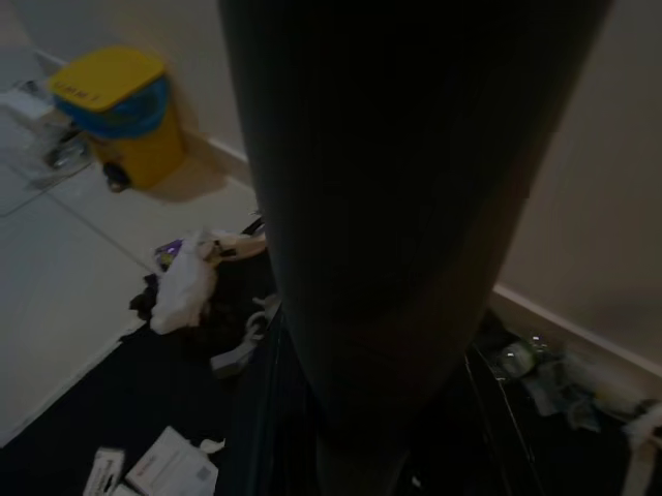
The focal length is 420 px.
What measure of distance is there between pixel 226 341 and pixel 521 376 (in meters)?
0.44

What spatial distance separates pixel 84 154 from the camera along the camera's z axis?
2.924 feet

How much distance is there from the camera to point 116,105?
73.1cm

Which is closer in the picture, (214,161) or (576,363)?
(576,363)

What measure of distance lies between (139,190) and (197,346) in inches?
15.89

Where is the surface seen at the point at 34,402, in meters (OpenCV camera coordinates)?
(-0.431, 0.222, 0.591)

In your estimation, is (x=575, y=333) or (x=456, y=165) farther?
(x=575, y=333)

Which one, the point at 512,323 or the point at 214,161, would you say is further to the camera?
the point at 214,161

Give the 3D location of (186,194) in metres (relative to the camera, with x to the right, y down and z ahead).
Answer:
(-0.299, -0.110, 0.839)

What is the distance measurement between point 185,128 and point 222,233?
30.4cm

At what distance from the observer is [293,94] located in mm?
43

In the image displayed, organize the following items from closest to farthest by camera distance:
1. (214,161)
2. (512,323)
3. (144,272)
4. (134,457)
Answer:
(134,457), (512,323), (144,272), (214,161)

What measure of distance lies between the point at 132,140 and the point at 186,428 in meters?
0.53

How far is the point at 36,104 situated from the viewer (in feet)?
3.02

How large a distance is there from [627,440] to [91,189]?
3.351ft

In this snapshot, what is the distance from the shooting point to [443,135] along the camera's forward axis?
0.137ft

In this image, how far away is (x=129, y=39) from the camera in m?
0.79

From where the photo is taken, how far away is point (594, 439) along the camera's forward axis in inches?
21.51

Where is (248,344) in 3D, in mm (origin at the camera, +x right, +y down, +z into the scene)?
(-125, 142, 610)

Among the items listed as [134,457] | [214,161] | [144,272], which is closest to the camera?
[134,457]

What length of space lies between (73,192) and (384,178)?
3.223 ft

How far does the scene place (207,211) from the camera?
2.662 feet

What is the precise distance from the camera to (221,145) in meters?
0.83
